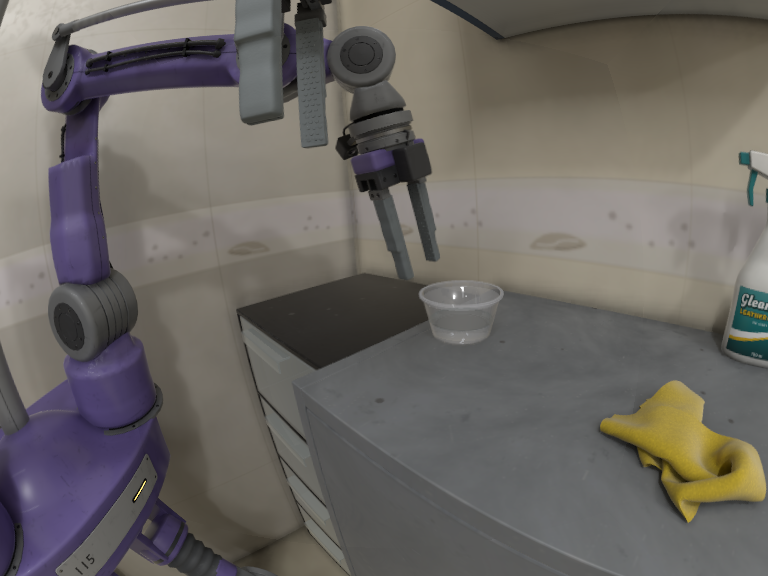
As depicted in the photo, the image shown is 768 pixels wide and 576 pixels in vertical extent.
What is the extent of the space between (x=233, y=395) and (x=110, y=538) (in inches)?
21.86

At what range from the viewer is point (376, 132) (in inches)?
11.99

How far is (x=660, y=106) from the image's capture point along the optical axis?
0.320 metres

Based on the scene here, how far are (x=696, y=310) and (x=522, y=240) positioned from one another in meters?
0.344

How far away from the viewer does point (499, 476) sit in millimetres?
207

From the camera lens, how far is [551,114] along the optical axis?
0.462 metres

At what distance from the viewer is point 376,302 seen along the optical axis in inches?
27.04

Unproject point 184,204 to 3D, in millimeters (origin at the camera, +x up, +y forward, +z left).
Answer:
(185, 625, 442)

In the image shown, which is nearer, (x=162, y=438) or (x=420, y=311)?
(x=162, y=438)

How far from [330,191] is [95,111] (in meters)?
0.645

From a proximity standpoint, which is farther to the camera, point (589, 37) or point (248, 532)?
point (248, 532)

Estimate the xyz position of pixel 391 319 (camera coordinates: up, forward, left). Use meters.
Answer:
(-0.056, 0.588, -0.013)

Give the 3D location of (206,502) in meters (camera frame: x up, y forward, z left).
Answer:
(-0.627, 0.727, 0.519)

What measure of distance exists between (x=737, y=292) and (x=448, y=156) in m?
0.582

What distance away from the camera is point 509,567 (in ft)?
0.551

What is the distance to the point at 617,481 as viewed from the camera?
17.1 cm

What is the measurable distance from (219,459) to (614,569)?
92.8 cm

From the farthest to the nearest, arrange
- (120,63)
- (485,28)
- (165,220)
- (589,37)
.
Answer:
(165,220) > (485,28) > (589,37) > (120,63)

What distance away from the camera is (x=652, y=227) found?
0.388m

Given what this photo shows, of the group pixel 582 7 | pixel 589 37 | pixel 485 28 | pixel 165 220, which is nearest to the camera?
pixel 582 7

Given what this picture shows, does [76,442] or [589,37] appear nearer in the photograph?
[76,442]

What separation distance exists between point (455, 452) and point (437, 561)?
0.129m

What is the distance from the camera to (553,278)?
54.5 centimetres
